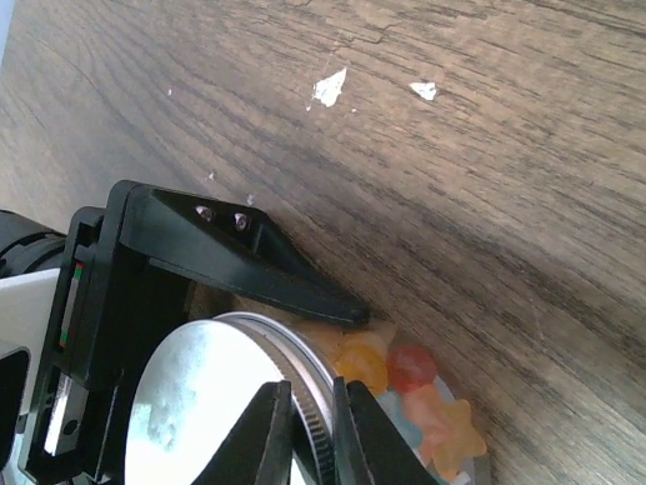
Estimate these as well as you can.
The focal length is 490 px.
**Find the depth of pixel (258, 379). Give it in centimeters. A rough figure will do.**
About 10 centimeters from the camera.

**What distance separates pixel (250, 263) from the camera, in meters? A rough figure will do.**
Estimated at 0.15 meters.

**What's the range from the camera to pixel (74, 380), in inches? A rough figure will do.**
Roughly 6 inches from the viewpoint.

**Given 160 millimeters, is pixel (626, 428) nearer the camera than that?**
Yes.

